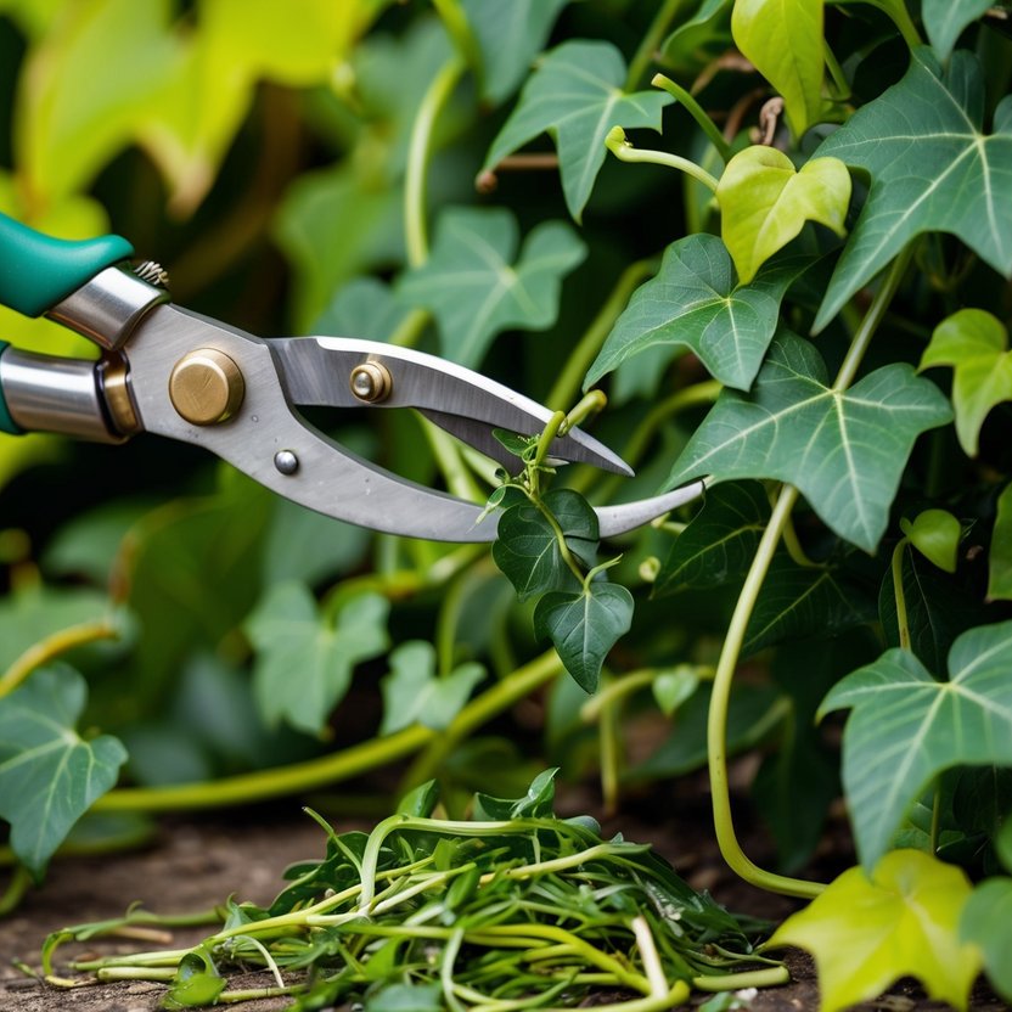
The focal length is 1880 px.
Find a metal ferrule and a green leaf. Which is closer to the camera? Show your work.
Metal ferrule: pixel (56, 395), depth ≈ 39.2 cm
Green leaf: pixel (817, 436), depth ≈ 33.5 cm
Depths: 33.5 < 39.2
Answer: green leaf
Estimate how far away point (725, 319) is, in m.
0.349
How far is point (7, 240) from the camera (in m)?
0.389
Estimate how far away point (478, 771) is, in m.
0.472
